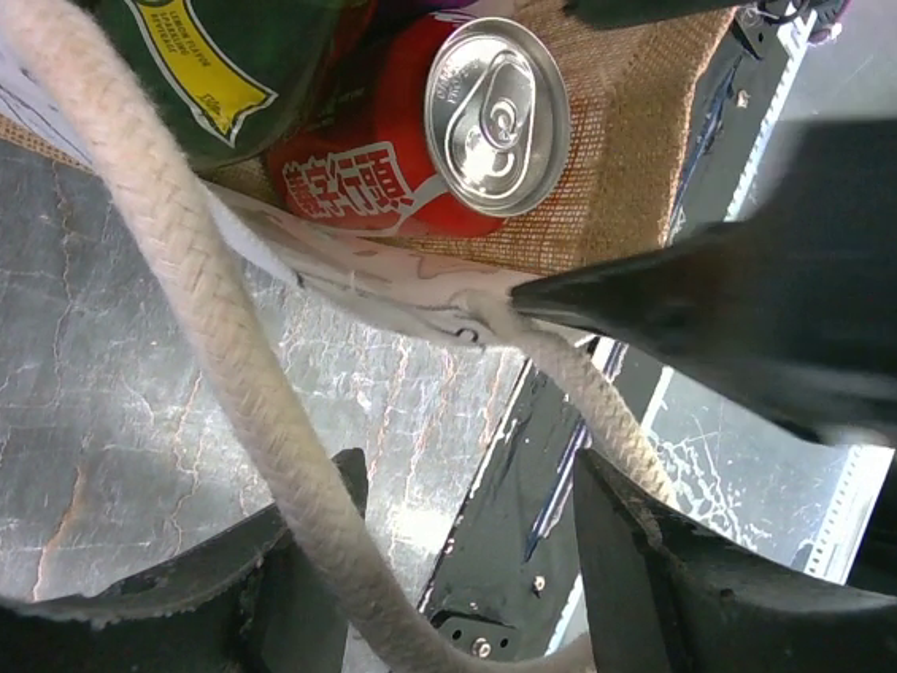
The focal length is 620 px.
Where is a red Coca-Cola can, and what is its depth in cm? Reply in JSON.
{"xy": [437, 135], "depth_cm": 16.7}
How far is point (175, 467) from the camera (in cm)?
25.2
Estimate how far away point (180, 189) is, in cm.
8.1
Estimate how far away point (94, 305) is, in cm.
22.4
